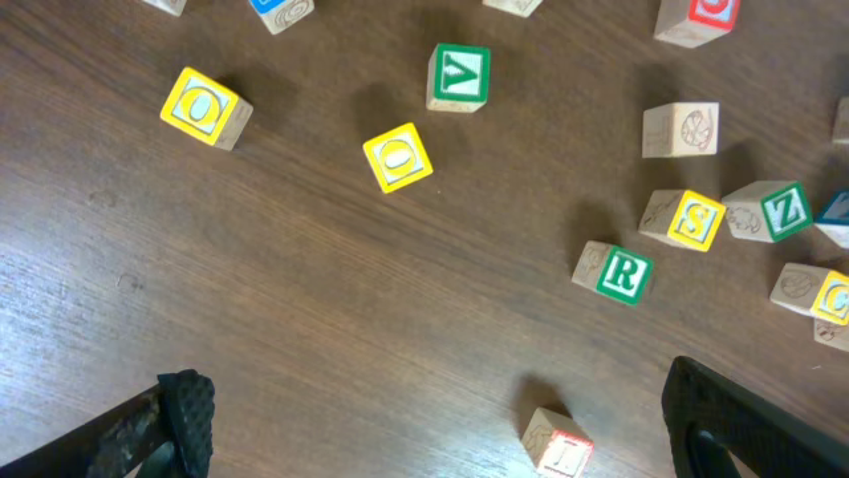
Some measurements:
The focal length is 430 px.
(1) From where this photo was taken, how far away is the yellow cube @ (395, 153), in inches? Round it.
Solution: 9in.
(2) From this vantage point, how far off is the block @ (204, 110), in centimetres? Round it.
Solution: 22cm.
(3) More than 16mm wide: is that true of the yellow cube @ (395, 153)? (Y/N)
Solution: Y.
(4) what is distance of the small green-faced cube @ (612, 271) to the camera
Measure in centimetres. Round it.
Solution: 26cm.
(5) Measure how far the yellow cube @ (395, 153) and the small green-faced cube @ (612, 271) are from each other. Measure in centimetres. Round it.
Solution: 15cm.
